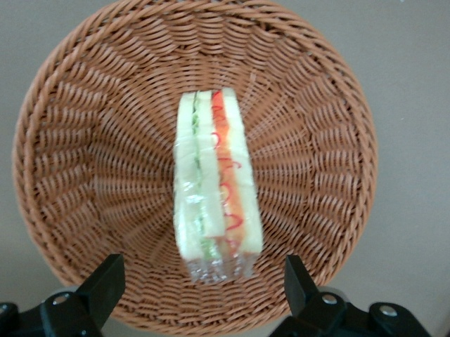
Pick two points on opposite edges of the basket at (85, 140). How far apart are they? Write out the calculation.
True span: about 29.1 cm
Opposite edges: (13, 168), (376, 168)
Span in pixels = 376 - 13 = 363 px
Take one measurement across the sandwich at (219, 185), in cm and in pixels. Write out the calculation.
True span: about 5.3 cm
Opposite edges: (174, 192), (254, 180)
Span in pixels = sqrt((254 - 174)^2 + (192 - 180)^2) = 81 px
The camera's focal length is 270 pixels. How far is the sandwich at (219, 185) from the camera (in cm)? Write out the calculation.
Distance from the camera = focal length * true span / span in pixels = 270 * 5.3 / 81 = 17.7 cm
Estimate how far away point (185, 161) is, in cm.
18.6
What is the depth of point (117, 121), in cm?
25.0
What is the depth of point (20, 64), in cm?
24.5
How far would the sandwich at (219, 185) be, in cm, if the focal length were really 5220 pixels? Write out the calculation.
Distance from the camera = focal length * true span / span in pixels = 5220 * 5.3 / 81 = 341.6 cm
